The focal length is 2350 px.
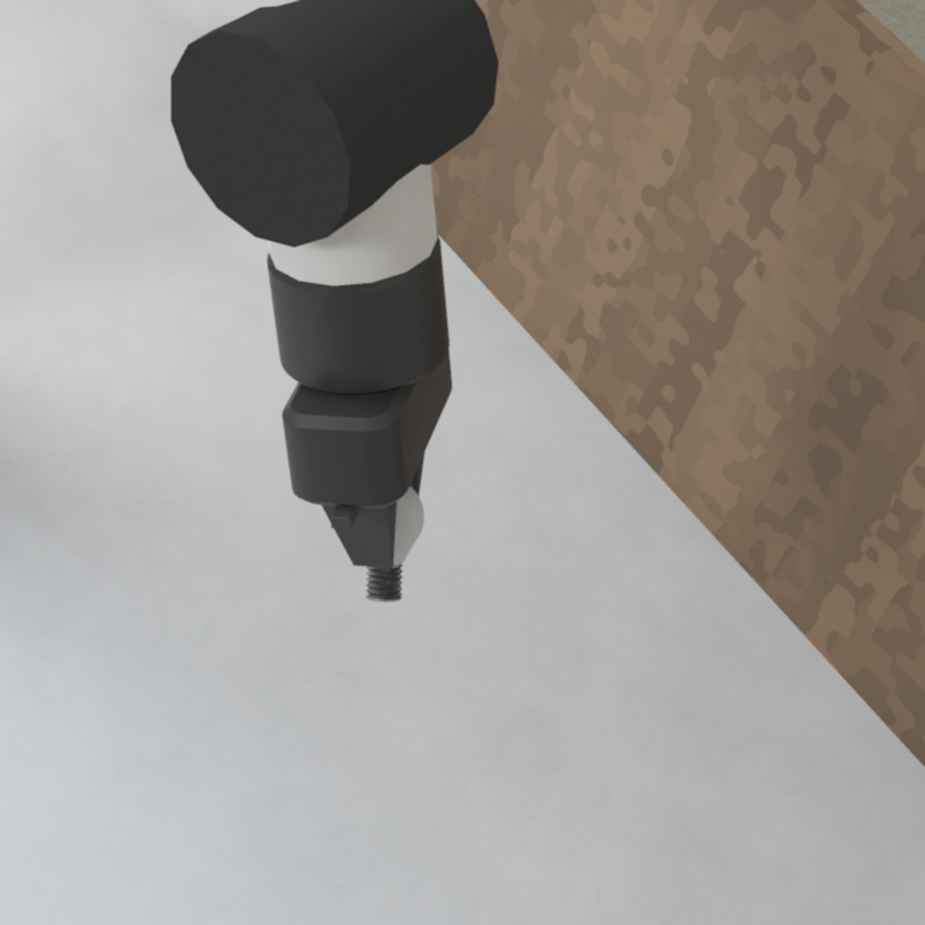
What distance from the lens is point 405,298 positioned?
3.176 feet

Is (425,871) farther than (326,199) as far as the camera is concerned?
Yes

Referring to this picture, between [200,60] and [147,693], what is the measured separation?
1.416ft

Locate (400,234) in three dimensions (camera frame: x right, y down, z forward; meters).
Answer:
(-0.025, -0.093, 0.955)

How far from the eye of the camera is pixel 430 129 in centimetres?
93.6

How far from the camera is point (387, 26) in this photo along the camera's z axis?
916 millimetres

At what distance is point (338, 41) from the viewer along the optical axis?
35.43 inches

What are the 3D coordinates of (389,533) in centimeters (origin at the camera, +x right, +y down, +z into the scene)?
(-3.2, 3.1, 102.6)

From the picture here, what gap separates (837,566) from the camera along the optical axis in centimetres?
134.8

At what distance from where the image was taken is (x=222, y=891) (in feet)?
3.86

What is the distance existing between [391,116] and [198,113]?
80 millimetres

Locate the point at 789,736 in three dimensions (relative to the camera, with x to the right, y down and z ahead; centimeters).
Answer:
(18.6, 15.6, 133.8)

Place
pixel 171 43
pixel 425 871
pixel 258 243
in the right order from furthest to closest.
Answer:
pixel 171 43 → pixel 258 243 → pixel 425 871

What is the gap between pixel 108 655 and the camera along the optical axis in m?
1.25

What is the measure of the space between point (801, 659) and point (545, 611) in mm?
157

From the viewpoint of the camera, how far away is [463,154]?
4.847ft

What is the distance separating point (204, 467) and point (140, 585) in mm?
96

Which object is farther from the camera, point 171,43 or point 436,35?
point 171,43

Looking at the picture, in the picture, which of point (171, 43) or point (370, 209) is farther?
point (171, 43)

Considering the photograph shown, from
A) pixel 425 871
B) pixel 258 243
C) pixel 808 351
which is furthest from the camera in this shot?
pixel 258 243

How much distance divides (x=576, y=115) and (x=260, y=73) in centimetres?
50.9

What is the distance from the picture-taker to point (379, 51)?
2.984 feet

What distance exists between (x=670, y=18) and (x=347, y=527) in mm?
438
